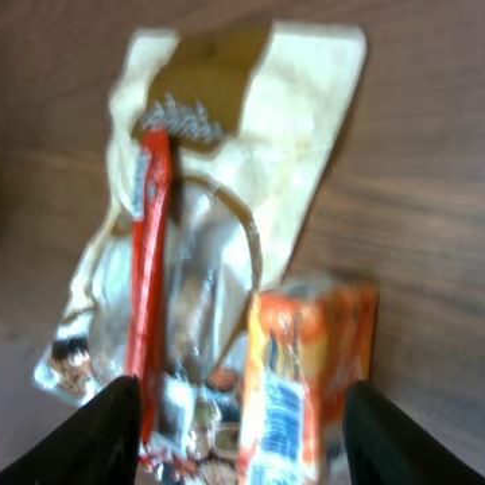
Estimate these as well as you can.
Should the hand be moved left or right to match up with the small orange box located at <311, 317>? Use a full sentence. To center on the small orange box located at <311, 317>, the arm must translate right.
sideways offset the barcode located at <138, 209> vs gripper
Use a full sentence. The side offset from the fingertips to the barcode located at <138, 209> works out to 52 mm left.
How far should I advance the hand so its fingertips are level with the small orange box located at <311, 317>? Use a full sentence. Along the tool axis, the small orange box located at <311, 317> sits beyond the tool tip by 41 mm.
